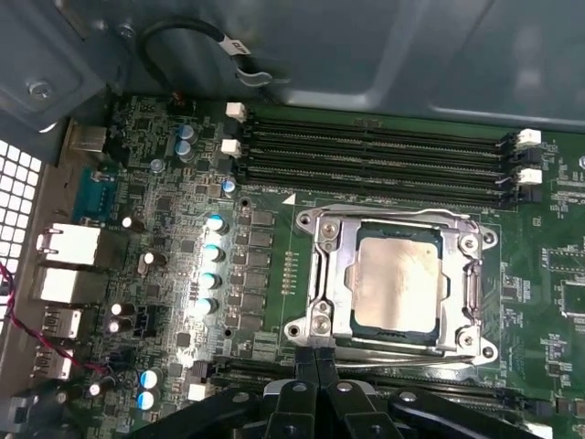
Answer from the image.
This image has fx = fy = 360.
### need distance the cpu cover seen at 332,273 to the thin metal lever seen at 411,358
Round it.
6cm

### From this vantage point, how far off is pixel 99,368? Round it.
16cm

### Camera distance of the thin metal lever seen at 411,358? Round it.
17cm

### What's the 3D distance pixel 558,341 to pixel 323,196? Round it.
14cm

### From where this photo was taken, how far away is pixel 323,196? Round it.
19cm

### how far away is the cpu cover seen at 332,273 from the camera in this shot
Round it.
18cm

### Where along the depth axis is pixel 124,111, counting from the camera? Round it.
20cm

